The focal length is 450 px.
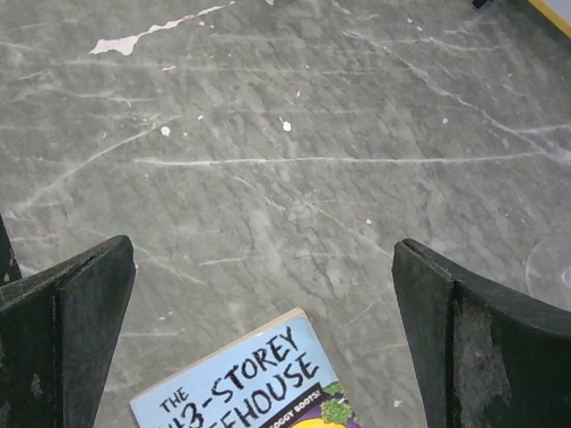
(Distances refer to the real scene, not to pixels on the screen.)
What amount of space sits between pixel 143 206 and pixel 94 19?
0.522 ft

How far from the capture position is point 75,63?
341 mm

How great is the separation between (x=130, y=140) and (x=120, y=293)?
22.7 centimetres

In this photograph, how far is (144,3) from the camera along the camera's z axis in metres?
0.353

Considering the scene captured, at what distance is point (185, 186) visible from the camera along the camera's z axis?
335 mm

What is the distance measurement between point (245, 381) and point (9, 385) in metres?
0.237

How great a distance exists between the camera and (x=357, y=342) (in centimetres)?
33.2

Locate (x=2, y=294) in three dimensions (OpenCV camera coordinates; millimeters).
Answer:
(-59, 17, 91)

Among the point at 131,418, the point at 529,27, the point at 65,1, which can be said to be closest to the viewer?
the point at 131,418

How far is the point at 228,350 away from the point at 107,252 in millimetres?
196

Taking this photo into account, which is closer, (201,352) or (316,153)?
(201,352)

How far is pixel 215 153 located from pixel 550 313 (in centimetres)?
28.3

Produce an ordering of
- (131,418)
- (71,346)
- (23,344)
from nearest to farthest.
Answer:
(23,344), (71,346), (131,418)

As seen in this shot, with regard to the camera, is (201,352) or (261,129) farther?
(261,129)

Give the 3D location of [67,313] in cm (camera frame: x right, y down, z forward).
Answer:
(-4.9, 2.2, 9.9)

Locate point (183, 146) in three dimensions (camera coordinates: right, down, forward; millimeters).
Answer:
(-79, -52, 340)

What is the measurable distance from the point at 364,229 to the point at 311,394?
4.90 inches

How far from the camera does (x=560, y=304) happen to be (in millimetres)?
351

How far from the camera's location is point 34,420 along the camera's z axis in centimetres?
8.8

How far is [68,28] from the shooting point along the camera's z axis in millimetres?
344

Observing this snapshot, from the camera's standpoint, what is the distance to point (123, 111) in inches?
13.35

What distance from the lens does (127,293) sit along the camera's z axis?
14.4cm

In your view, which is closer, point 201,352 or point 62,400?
point 62,400
